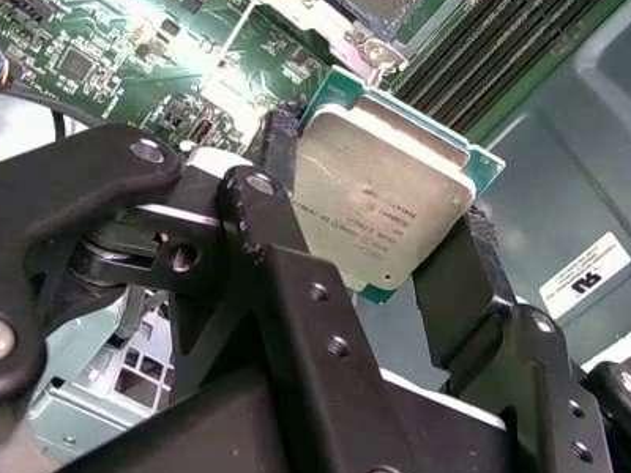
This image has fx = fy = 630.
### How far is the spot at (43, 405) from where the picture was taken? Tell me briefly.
From where the picture was taken, the spot at (43, 405) is about 269 mm away.

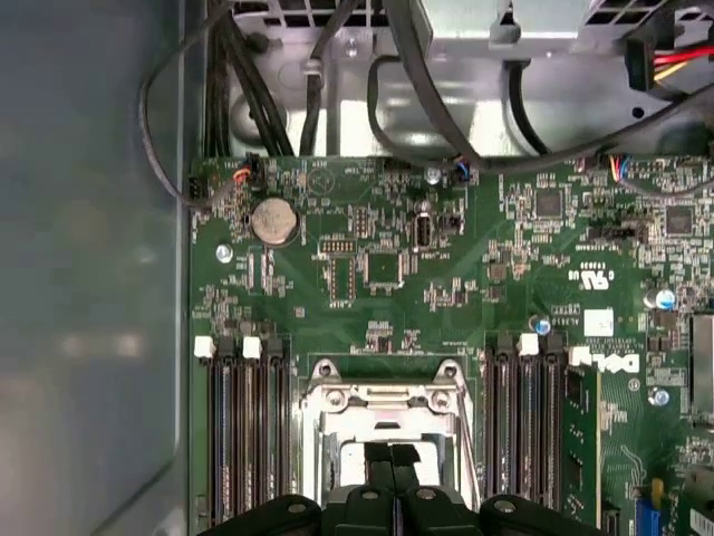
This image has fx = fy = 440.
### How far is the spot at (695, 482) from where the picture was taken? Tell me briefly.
From where the picture was taken, the spot at (695, 482) is about 169 mm away.

